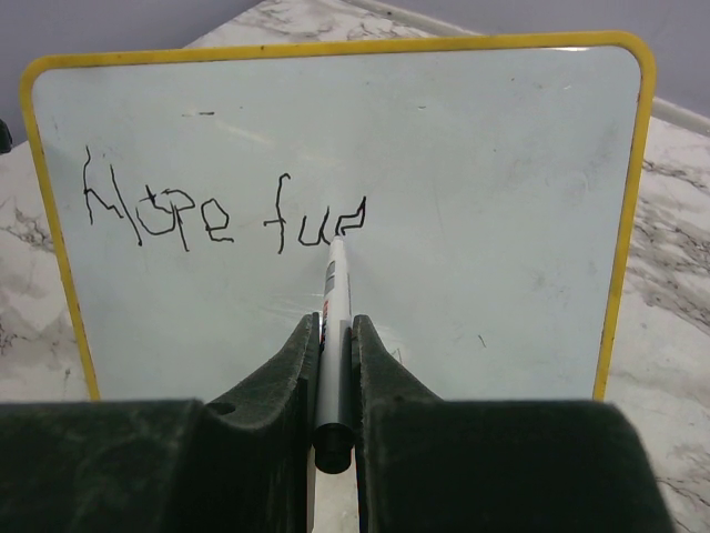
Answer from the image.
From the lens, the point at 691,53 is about 434 millimetres away.
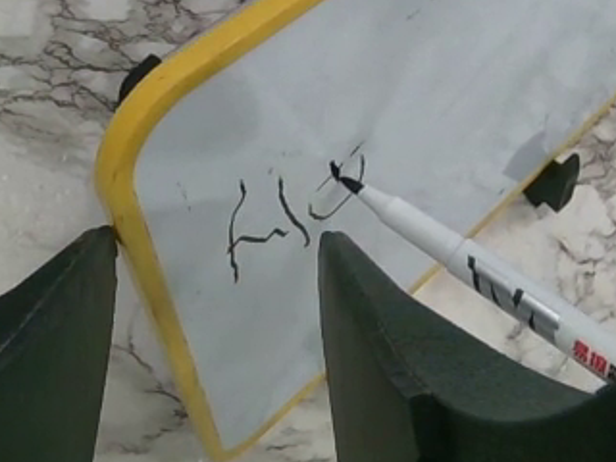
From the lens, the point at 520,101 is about 275 millimetres away.
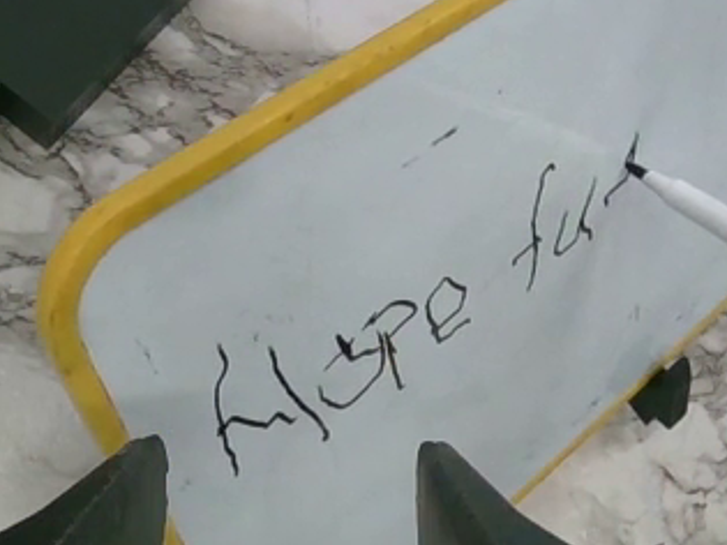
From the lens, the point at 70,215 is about 328 millimetres away.
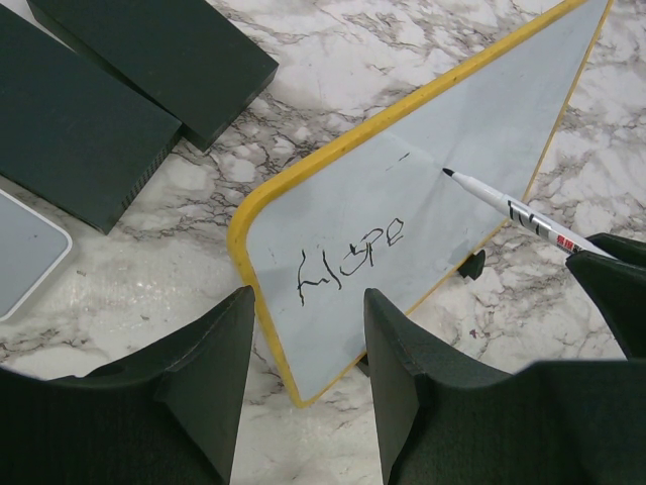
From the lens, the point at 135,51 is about 297 millimetres away.
